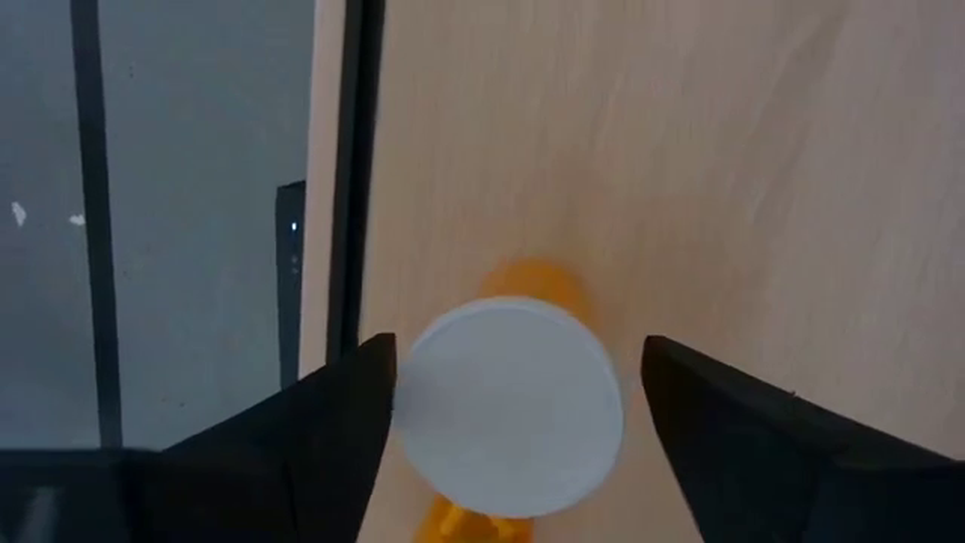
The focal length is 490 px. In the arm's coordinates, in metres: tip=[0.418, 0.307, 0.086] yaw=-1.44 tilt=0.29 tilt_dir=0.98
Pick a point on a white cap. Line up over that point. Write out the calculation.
White cap: at (507, 415)
Spot straight below the gripper: (530, 361)
Offset right in the image: about -0.002 m
Offset up in the image: about -0.004 m
Image right, in the arm's axes = (cos(yaw), sin(yaw)) = (cos(-1.44), sin(-1.44)) = (0.130, -0.991)
Image up, in the arm's axes = (-sin(yaw), cos(yaw)) = (0.991, 0.130)
Move = offset right * image right + offset up * image up = -0.002 * (0.130, -0.991) + (-0.004) * (0.991, 0.130) = (-0.004, 0.001) m
Goal = tip + move = (0.418, 0.307) + (-0.004, 0.001) = (0.414, 0.308) m
Length of the move = sqrt((-0.004)^2 + 0.001^2) = 0.004 m
Lined up to begin with (within 0.02 m)? 0.004 < 0.02, so yes
